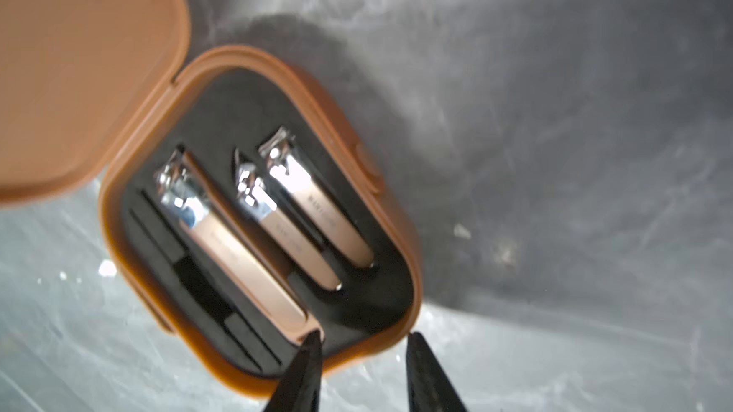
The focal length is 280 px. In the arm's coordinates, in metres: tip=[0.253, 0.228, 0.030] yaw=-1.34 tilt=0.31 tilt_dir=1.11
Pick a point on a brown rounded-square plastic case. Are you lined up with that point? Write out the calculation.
Brown rounded-square plastic case: pixel (67, 92)
Where the gripper would land: (357, 328)
Gap right in the picture ≈ -0.089 m
Gap up in the picture ≈ 0.079 m
Picture right, in the arm's axes = (cos(yaw), sin(yaw)) = (cos(-1.34), sin(-1.34)) = (0.229, -0.973)
Picture up, in the arm's axes = (-sin(yaw), cos(yaw)) = (0.973, 0.229)
Move = gap right × picture right + gap up × picture up = -0.089 × (0.229, -0.973) + 0.079 × (0.973, 0.229) = (0.056, 0.105) m
New position = tip + move = (0.253, 0.228) + (0.056, 0.105) = (0.309, 0.333) m
Distance to move = √(0.056² + 0.105²) = 0.119 m
Lined up (within 0.02 m)? 0.119 ≥ 0.02, so no
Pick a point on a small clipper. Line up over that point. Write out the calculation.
Small clipper: pixel (288, 165)
Where the gripper would land: (357, 328)
Gap right in the picture ≈ -0.023 m
Gap up in the picture ≈ 0.057 m
Picture right, in the arm's axes = (cos(yaw), sin(yaw)) = (cos(-1.34), sin(-1.34)) = (0.229, -0.973)
Picture up, in the arm's axes = (-sin(yaw), cos(yaw)) = (0.973, 0.229)
Move = gap right × picture right + gap up × picture up = -0.023 × (0.229, -0.973) + 0.057 × (0.973, 0.229) = (0.050, 0.035) m
New position = tip + move = (0.253, 0.228) + (0.050, 0.035) = (0.303, 0.263) m
Distance to move = √(0.050² + 0.035²) = 0.061 m
Already lined up (within 0.02 m)? 0.061 ≥ 0.02, so no
